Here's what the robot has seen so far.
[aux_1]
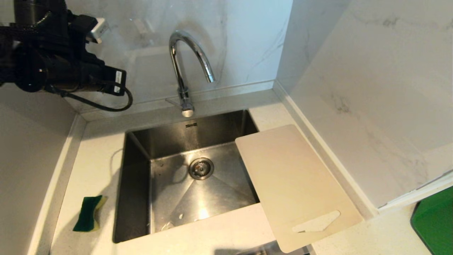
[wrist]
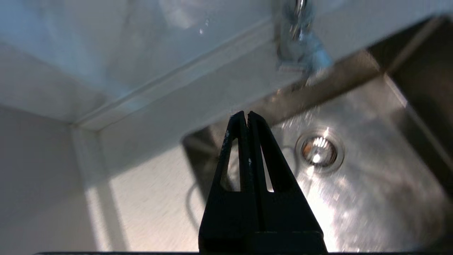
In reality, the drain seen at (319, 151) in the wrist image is 4.4 inches wide.
